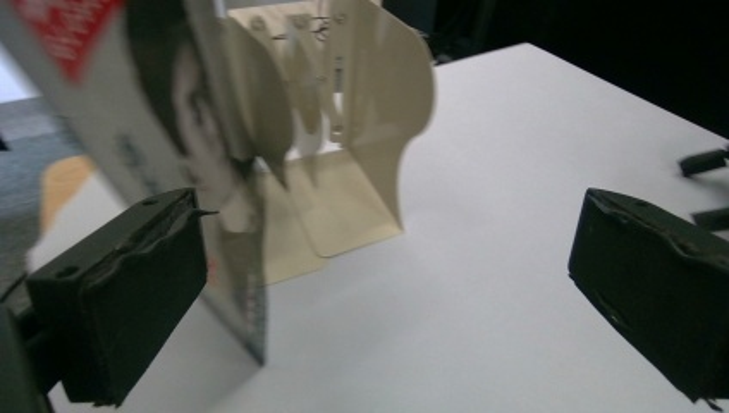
<question>The spot at [312, 105] is less than 26 cm from camera, true?</question>
<answer>no</answer>
<question>Between the spot at [408, 69] and the spot at [420, 214], which is nearer the lens?</question>
<answer>the spot at [408, 69]</answer>
<question>The cream rack at [361, 129] is how far from the camera?</question>
<answer>roughly 37.9 cm</answer>
<question>Between the spot at [64, 205] and the spot at [418, 393], which is at greater depth?</question>
<answer>the spot at [64, 205]</answer>
<question>What depth would a depth sensor at the camera report for the spot at [339, 228]?</question>
<answer>roughly 35.1 cm</answer>
<question>Guess how far the spot at [219, 358] is from the lens.</question>
<answer>roughly 26.2 cm</answer>
